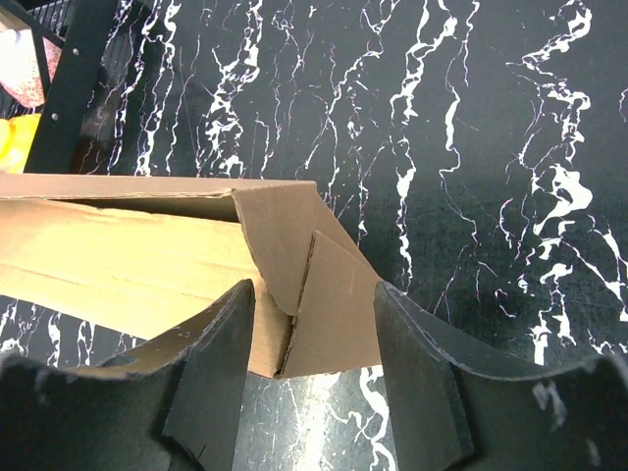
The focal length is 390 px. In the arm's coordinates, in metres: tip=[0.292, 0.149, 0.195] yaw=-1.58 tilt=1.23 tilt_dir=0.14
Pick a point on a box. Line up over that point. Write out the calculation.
Box: at (315, 282)
Where the gripper would land: (332, 298)
Offset right in the picture ≈ -0.004 m
Offset up in the picture ≈ 0.006 m
Picture right, in the arm's axes = (cos(yaw), sin(yaw)) = (cos(-1.58), sin(-1.58)) = (-0.009, -1.000)
Picture up, in the arm's axes = (-sin(yaw), cos(yaw)) = (1.000, -0.009)
Move = offset right · picture right + offset up · picture up = -0.004 · (-0.009, -1.000) + 0.006 · (1.000, -0.009) = (0.006, 0.004) m
Target = tip + move = (0.292, 0.149) + (0.006, 0.004) = (0.298, 0.153) m
Length of the move = √(0.006² + 0.004²) = 0.007 m
Already lined up (within 0.02 m)? 0.007 < 0.02, so yes
